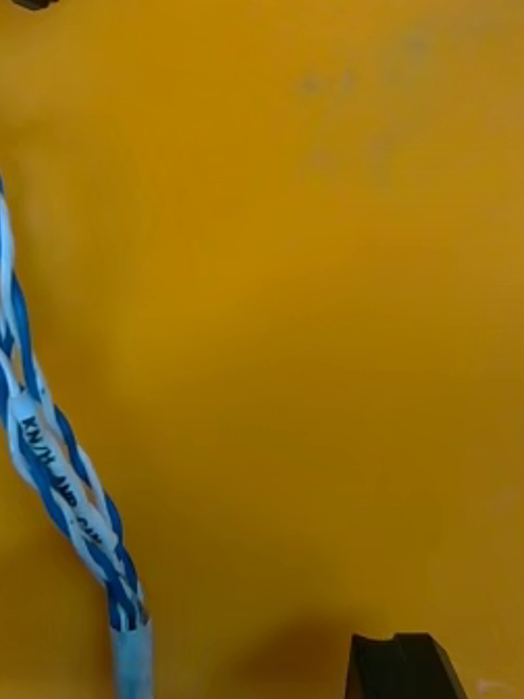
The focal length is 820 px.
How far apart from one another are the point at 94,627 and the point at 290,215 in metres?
0.062

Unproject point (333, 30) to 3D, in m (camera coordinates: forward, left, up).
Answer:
(0.089, -0.008, 0.035)

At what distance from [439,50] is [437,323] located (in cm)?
3.2

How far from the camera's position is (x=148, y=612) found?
0.113m

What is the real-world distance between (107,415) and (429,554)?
0.046 metres

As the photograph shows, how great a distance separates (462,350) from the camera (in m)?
0.103

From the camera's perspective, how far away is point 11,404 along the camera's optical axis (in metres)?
0.093

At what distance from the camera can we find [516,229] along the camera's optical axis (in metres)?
0.099

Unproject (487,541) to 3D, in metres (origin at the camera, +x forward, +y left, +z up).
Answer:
(0.113, -0.029, -0.025)

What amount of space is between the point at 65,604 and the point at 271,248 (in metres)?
0.056

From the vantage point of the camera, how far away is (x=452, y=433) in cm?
10.7

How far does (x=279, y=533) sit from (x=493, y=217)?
48 millimetres

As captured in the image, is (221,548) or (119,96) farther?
(221,548)

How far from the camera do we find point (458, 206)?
97 millimetres

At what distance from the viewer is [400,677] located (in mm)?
100

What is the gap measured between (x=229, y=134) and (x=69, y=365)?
0.034m

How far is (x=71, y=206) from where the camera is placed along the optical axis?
0.093m

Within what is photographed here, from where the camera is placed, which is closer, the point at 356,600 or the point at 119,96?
the point at 119,96

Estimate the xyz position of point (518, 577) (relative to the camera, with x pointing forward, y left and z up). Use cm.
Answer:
(11.6, -3.3, -2.9)

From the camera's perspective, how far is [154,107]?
9.0 centimetres

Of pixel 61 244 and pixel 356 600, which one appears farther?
pixel 356 600
